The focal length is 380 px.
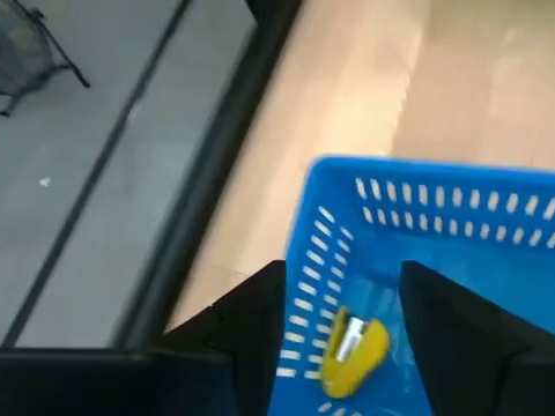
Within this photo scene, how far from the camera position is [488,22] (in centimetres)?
22.5

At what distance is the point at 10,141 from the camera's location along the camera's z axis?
6.251ft

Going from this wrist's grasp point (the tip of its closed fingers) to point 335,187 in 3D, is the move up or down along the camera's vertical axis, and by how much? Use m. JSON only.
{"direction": "up", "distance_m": 0.030}

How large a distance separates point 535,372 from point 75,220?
168.6 cm

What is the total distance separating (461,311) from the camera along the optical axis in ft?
0.230

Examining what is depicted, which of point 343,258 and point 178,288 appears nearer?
point 343,258

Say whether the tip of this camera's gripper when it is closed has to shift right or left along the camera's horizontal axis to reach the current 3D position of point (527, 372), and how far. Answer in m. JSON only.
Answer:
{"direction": "right", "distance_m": 0.017}

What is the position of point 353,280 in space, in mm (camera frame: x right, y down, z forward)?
(40, 38, 192)

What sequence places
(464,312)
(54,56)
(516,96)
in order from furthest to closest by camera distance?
(54,56) > (516,96) > (464,312)

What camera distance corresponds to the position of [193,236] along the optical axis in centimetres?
23.4

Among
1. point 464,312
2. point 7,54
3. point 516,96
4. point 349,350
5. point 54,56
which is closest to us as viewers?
point 464,312

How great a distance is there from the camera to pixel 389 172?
0.154 metres

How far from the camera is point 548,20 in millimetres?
210

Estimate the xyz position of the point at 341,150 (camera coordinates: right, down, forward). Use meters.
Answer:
(0.040, -0.035, 0.229)

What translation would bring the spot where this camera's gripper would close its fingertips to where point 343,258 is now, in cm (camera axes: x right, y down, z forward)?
(1.6, 0.6, 8.3)

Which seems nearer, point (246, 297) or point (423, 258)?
point (246, 297)

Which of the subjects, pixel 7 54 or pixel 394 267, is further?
pixel 7 54

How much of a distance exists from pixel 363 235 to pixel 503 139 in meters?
0.093

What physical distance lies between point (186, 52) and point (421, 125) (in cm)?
167.9

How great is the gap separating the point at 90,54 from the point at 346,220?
2169 millimetres

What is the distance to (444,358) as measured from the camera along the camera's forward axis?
0.245ft

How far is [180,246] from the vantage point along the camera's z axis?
9.04 inches

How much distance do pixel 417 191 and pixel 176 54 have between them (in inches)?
69.66

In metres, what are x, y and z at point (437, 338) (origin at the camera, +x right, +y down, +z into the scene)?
(0.035, 0.028, 0.078)

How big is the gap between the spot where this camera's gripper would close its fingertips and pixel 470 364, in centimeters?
4.7

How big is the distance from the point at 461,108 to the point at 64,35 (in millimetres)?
2471

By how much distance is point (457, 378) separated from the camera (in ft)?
0.228
